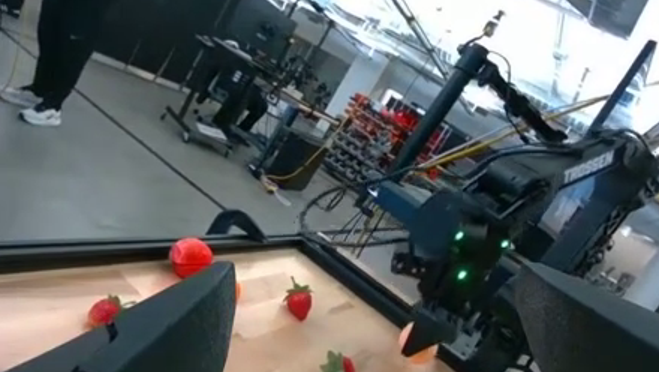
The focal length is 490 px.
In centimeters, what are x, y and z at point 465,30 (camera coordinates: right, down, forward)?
(127.3, -145.4, 456.9)

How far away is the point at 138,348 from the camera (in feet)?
0.215

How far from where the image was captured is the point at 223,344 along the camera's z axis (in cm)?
9.6

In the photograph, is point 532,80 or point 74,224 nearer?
point 74,224

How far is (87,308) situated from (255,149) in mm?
4412

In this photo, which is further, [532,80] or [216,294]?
[532,80]

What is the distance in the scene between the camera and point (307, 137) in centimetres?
434.6

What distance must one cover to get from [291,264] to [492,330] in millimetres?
325

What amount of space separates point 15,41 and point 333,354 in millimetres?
4433

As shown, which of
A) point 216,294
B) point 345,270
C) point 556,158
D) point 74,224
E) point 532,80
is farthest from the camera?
point 532,80

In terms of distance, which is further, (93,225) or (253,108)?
(253,108)

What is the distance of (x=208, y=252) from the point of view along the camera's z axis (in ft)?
1.830

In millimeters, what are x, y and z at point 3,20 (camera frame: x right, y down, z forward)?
(-2658, -1349, 3983)

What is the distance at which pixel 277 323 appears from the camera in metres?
0.570

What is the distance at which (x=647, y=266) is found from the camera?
13.196 feet

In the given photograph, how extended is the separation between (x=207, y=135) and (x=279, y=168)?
2.282ft

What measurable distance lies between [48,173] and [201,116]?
2350 mm

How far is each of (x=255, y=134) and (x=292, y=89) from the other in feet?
1.894

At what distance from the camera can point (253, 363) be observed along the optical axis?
471 millimetres

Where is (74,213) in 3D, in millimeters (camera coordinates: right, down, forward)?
(-1152, 126, 2186)

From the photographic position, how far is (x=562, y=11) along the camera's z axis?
13.556 feet

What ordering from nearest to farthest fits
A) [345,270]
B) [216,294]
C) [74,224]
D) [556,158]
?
[216,294] → [556,158] → [345,270] → [74,224]

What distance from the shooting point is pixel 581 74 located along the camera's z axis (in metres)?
4.338
